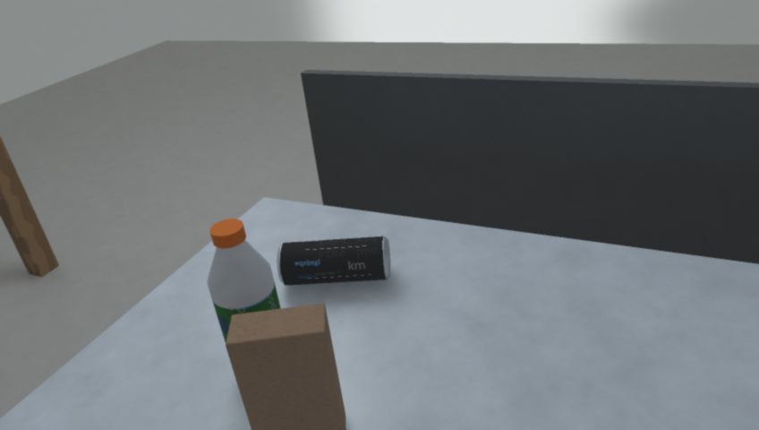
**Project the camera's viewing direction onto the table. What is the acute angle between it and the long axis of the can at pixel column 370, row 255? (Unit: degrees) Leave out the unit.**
84

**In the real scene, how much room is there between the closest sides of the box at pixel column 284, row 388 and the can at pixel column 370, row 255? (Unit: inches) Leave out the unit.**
7.4

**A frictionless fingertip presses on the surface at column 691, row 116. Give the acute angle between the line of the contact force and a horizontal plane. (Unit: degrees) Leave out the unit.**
0

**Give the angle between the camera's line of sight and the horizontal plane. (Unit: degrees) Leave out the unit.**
30

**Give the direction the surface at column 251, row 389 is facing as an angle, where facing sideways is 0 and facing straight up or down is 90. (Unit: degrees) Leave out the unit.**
0

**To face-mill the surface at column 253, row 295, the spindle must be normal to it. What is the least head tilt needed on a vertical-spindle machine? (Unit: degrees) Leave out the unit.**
90

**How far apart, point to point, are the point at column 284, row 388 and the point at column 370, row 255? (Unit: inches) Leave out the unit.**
9.7

